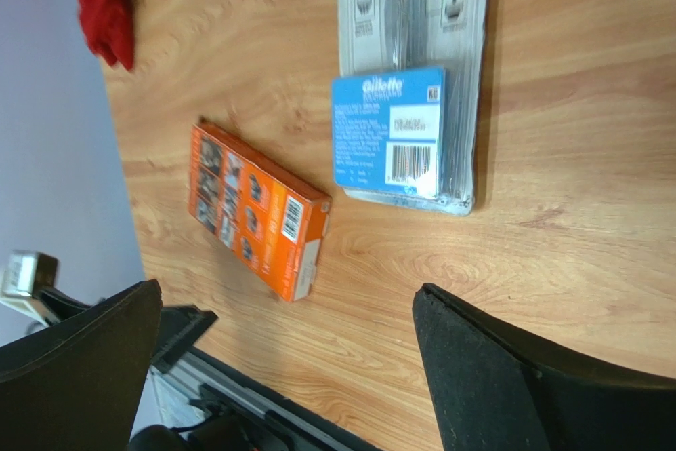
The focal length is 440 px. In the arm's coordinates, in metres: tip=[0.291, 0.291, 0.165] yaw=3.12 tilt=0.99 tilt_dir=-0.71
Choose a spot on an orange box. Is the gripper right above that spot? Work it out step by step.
Orange box: pixel (256, 205)
Spot straight below the gripper: (498, 215)
Gap right in the picture ≈ -0.193 m
Gap up in the picture ≈ -0.026 m (measured parallel to the ground, though from here the point appears above the landing spot)
Picture right, in the arm's axes = (cos(yaw), sin(yaw)) = (cos(3.12), sin(3.12)) = (-1.000, 0.022)
Picture up, in the arm's axes = (-sin(yaw), cos(yaw)) = (-0.022, -1.000)
Move = gap right × picture right + gap up × picture up = -0.193 × (-1.000, 0.022) + (-0.026) × (-0.022, -1.000) = (0.194, 0.022) m
Target = tip + move = (0.291, 0.291) + (0.194, 0.022) = (0.485, 0.313) m
Length of the move = √(0.194² + 0.022²) = 0.195 m
Lined up (within 0.02 m)? 0.195 ≥ 0.02, so no
